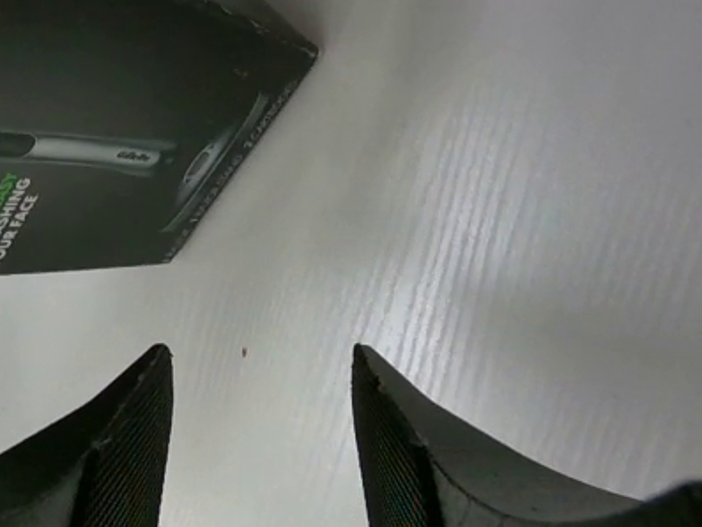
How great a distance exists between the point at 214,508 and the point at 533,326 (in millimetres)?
137

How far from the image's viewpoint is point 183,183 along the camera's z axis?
0.22 m

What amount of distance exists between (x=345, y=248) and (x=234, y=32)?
7.6 cm

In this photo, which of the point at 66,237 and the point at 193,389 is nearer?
the point at 66,237

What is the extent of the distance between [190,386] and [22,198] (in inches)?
4.31

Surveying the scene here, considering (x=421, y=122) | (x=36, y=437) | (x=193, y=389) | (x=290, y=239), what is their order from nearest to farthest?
(x=36, y=437) → (x=421, y=122) → (x=290, y=239) → (x=193, y=389)

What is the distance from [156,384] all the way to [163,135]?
0.09 meters

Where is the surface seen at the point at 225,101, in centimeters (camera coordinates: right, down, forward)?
(-3.7, -4.8, 20.2)

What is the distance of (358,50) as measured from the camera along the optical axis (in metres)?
0.22

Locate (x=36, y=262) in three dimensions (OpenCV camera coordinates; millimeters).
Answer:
(-93, 0, 194)

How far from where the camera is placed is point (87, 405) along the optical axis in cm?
10.5

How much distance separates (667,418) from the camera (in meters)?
0.19

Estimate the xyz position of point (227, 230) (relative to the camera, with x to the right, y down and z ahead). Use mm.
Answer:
(-44, -12, 244)

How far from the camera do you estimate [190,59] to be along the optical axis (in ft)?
0.58

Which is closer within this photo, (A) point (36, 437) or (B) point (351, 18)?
(A) point (36, 437)

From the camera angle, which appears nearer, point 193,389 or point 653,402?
point 653,402

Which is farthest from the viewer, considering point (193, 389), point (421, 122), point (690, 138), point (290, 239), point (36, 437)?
point (193, 389)

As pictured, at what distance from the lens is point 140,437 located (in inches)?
4.19

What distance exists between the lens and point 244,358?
0.802 feet

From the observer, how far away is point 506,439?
205 millimetres

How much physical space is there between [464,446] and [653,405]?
11.3cm

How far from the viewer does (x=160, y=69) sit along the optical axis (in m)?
0.17

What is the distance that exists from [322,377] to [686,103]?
13.0 centimetres
